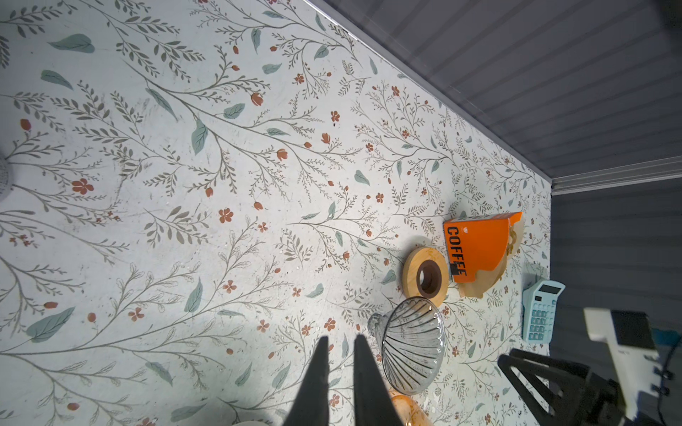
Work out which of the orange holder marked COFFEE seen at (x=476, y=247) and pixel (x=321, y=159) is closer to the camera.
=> Pixel (x=321, y=159) is nearer.
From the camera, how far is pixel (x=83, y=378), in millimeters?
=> Estimated at 221 mm.
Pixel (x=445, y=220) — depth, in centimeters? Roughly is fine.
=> Approximately 48 cm.
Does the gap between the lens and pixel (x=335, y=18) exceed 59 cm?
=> No
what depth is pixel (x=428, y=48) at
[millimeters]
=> Depth: 452 mm.
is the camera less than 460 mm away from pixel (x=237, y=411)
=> Yes
